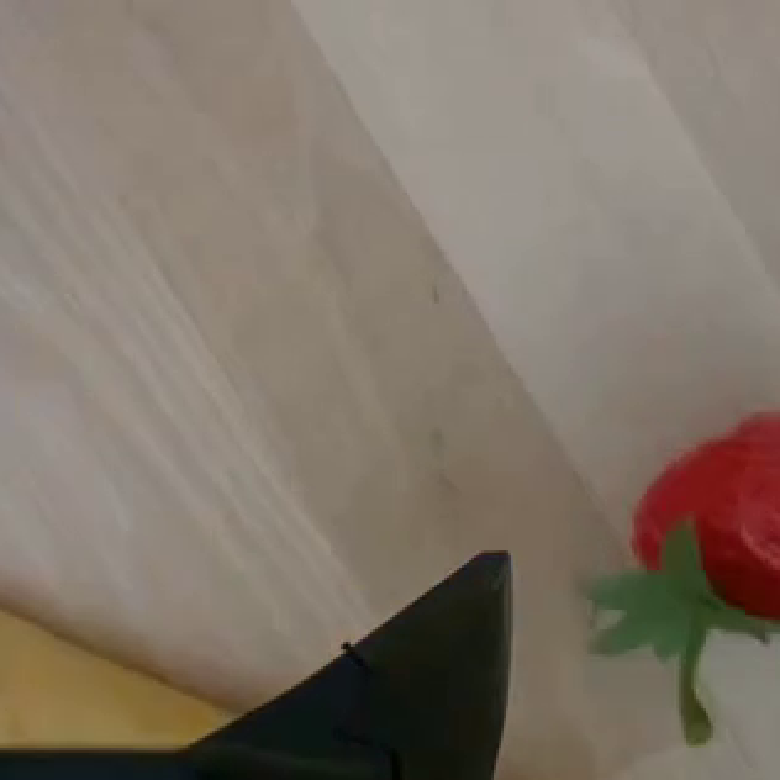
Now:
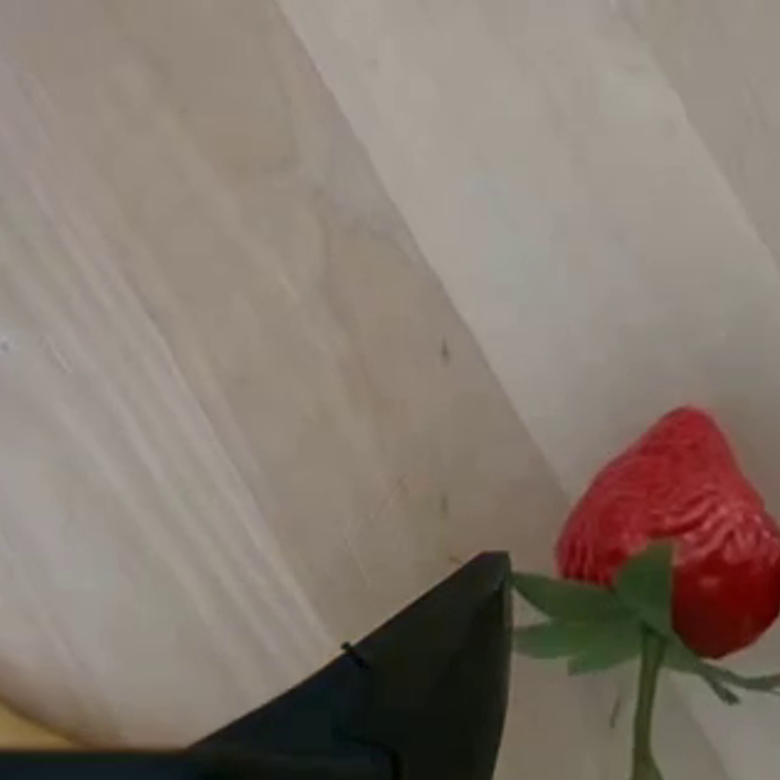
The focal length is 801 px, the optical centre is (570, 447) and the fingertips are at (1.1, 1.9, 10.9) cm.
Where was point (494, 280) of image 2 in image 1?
[481, 232]
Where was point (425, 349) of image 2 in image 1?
[418, 292]
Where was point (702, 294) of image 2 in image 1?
[672, 250]
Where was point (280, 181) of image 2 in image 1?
[280, 141]
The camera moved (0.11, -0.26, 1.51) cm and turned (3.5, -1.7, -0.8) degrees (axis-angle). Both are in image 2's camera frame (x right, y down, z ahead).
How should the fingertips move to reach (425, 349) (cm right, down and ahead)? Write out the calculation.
Match in image 1: (418, 292)
Lens distortion: small
With the camera's turn undone = (418, 292) rotated by (-3.5, 1.7, 0.8) degrees = (446, 341)
Shift in x = 446 − 425 = 21 px
Pixels from centre = 446 − 570 = -124 px
Depth = (focal length × move right − pixels from centre × move ahead) / shift = (801 × 0.11 − (-124) × 1.51) / 21 = (88.11 − (-187.24)) / 21 = 275.35 / 21 = 13.1 cm
Right of the camera = (x − centre x) × depth / focal length = (425 − 570) × 13.1 / 801 = -2.4 cm
Down from the camera = (y − centre y) × depth / focal length = (349 − 447) × 13.1 / 801 = -1.6 cm
Offset = (right, down, depth) − fingertips = (-2.4, -1.6, 13.1) − (1.1, 1.9, 10.9) = (-3.5, -3.5, 2.2) cm
Between the fingers? no
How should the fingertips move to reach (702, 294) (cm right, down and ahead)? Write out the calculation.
Match in image 1: (672, 250)
Lens distortion: small
With the camera's turn undone = (672, 250) rotated by (-3.5, 1.7, 0.8) degrees = (697, 302)
Shift in y = 302 − 294 = 8 px, too small to triangulate
Estimated depth ≈ 12.5 cm
Right of the camera = (x − centre x) × depth / focal length = (702 − 570) × 12.5 / 801 = 2.1 cm
Down from the camera = (y − centre y) × depth / focal length = (294 − 447) × 12.5 / 801 = -2.4 cm
Offset = (right, down, depth) − fingertips = (2.1, -2.4, 12.5) − (1.1, 1.9, 10.9) = (1.0, -4.3, 1.6) cm
Between the fingers? no
